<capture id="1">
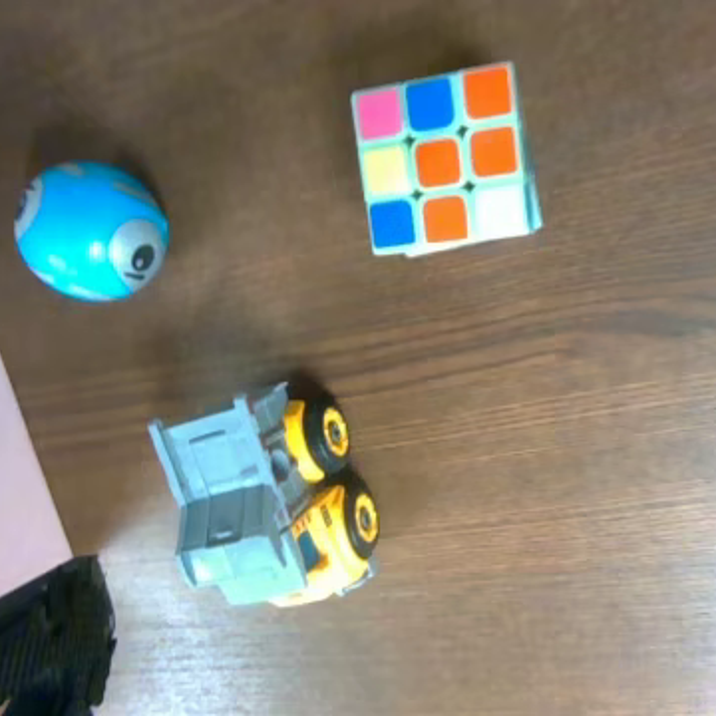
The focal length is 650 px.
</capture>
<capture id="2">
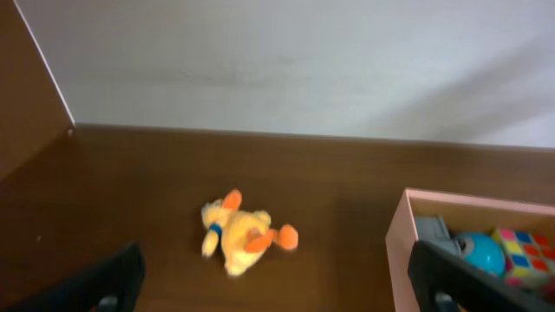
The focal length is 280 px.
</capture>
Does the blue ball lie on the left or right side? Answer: right
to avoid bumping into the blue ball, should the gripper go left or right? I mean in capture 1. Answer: right
